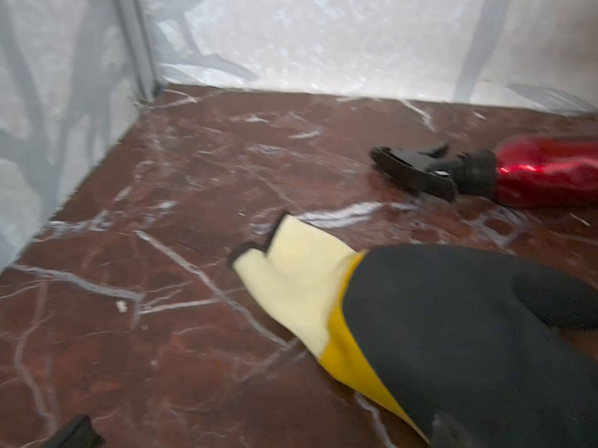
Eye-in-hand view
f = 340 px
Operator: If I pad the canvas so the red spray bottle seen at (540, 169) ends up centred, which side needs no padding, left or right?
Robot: Left
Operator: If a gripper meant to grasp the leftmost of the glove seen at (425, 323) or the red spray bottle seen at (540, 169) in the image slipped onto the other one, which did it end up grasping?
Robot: The red spray bottle
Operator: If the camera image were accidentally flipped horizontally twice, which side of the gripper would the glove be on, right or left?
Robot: Right
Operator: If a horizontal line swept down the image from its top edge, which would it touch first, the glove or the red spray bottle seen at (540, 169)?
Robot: The red spray bottle
